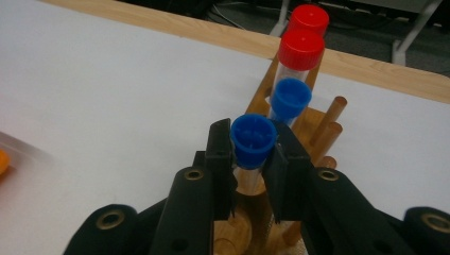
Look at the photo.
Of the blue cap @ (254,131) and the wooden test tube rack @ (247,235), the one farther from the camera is the wooden test tube rack.
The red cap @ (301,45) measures 2 centimetres across.
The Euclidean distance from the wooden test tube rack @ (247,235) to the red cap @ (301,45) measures 13 centimetres.
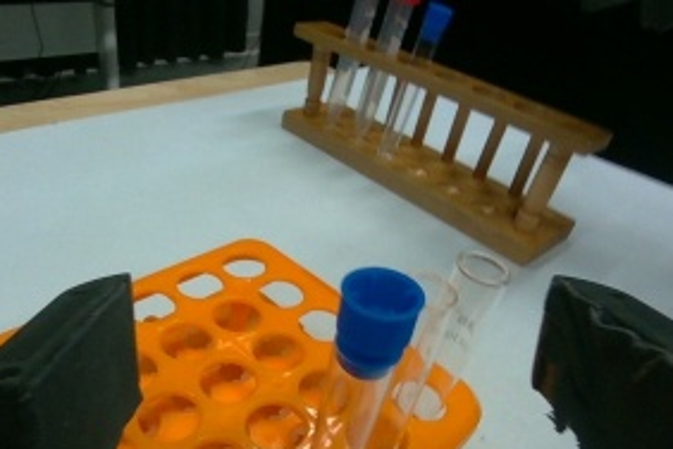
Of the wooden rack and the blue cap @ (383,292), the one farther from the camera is the wooden rack.
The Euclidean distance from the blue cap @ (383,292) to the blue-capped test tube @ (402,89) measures 31 centimetres.
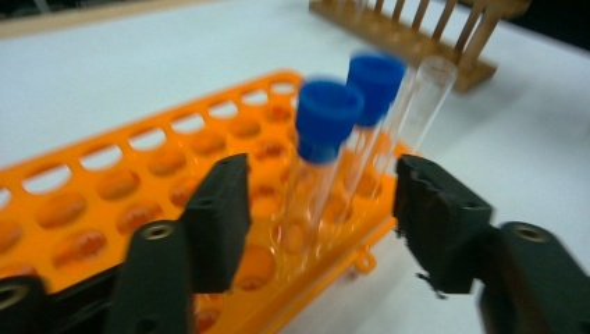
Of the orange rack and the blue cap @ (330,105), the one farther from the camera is the orange rack.
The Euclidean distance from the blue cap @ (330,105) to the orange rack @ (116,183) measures 11 centimetres.
